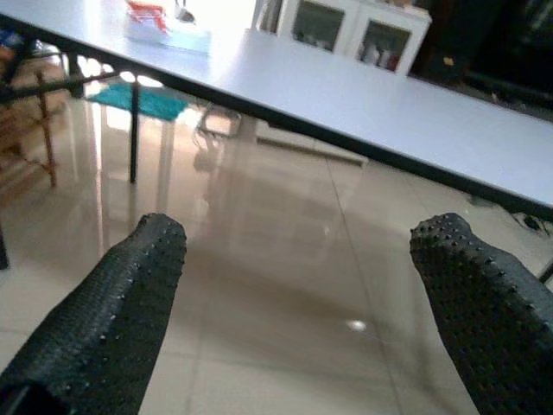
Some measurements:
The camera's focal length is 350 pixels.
**Question:** Can the camera see the tabletop right now? Reply YES or NO.
**Answer:** YES

**Question:** Compute the depth of the surface at (133, 354) in camera coordinates. (Unit: centimetres)
**Answer:** About 6.6 centimeters from the camera.

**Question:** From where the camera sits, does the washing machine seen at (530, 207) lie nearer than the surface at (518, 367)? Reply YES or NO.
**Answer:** I don't see any washing machine in this image.

